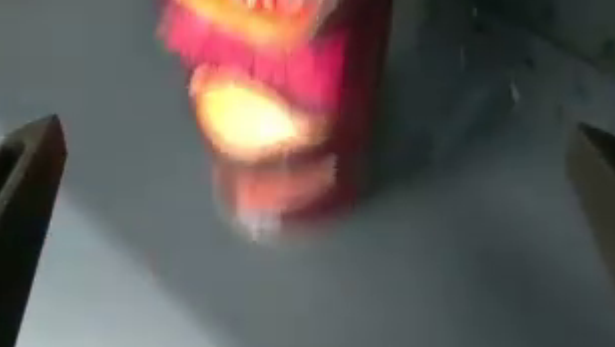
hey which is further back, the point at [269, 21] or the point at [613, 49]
the point at [613, 49]

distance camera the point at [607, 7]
roughly 268 mm

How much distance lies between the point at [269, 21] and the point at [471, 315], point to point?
roughly 172 mm

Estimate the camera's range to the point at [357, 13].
roughly 179 mm

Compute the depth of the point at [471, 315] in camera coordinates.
roughly 286 mm

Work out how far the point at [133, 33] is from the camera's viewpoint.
roughly 363 mm

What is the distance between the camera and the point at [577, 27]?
roughly 284 mm

